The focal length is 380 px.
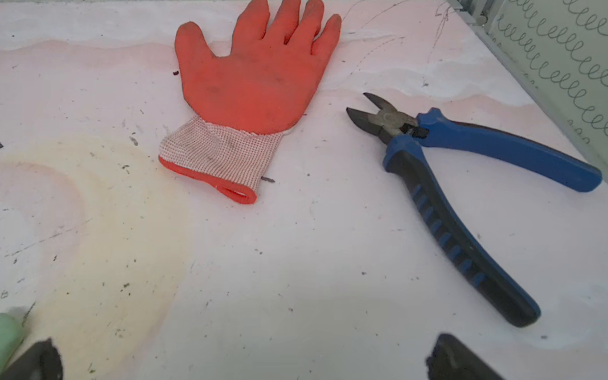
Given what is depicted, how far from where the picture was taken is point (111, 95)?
265mm

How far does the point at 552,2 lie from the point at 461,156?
0.775 feet

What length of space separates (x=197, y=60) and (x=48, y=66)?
4.85 inches

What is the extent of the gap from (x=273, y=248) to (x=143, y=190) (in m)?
0.084

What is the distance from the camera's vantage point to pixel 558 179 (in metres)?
0.278

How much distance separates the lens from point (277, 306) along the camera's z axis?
19.6 cm

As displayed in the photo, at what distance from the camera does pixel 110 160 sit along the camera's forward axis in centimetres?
23.0

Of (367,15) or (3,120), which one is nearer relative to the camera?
(3,120)

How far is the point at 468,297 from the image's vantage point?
0.716 feet

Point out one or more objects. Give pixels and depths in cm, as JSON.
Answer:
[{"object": "orange glove", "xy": [258, 73], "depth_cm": 27.2}, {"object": "blue pliers", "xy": [407, 140], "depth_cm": 24.9}]

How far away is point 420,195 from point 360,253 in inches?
1.96

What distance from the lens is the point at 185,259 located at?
201 mm

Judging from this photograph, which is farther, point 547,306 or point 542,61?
point 542,61

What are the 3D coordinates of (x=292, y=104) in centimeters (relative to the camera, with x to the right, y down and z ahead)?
(-0.9, -5.6, 26.4)

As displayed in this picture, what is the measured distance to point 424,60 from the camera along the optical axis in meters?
0.347

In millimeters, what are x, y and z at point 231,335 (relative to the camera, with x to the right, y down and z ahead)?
(-35, 62, 184)

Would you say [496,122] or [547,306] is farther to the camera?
[496,122]

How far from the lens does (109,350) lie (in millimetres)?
169
